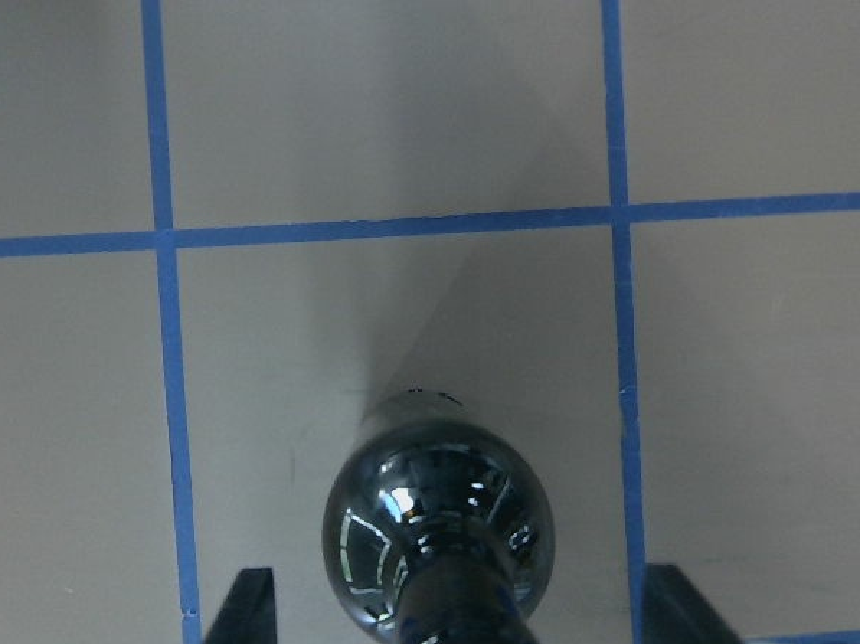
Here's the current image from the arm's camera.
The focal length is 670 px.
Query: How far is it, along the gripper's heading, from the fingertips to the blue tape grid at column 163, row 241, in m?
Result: Approx. 0.200m.
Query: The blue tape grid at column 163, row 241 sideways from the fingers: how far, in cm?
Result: Just about 13.8cm to the left.
